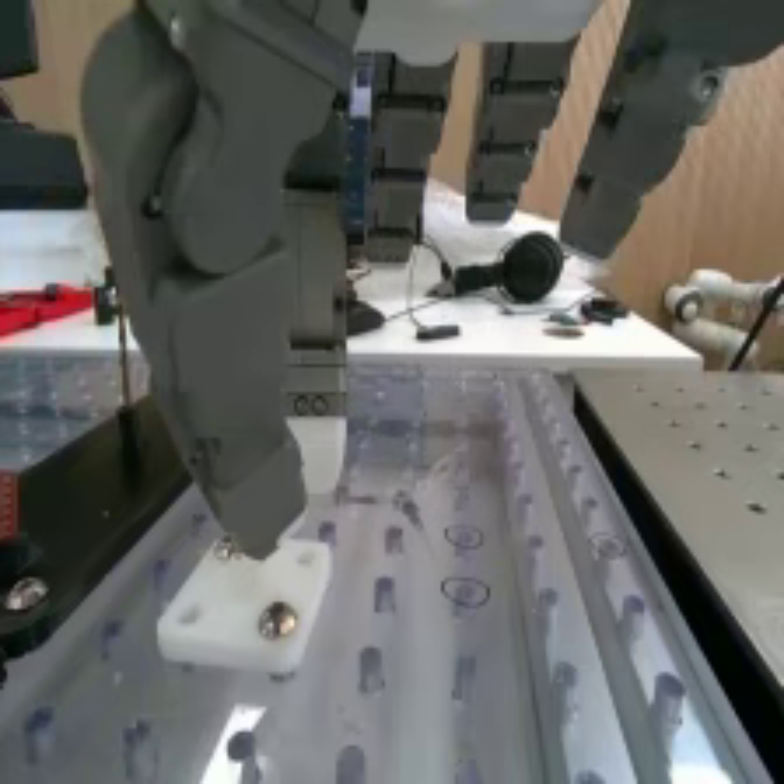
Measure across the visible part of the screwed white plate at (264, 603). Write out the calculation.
Actual span ≈ 3.9 cm
Edges: (179, 594), (315, 609)
Apparent span = √((315 − 179)² + (609 − 594)²) = 137 px
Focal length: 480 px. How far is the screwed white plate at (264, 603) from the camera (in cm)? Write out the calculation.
Depth = focal length × actual span / apparent span = 480 × 3.9 / 137 = 13.7 cm
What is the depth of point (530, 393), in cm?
29.5
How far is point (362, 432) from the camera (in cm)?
25.0
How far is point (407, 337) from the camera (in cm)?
68.7
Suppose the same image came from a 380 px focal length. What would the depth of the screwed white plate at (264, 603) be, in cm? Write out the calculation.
Depth = focal length × actual span / apparent span = 380 × 3.9 / 137 = 10.8 cm
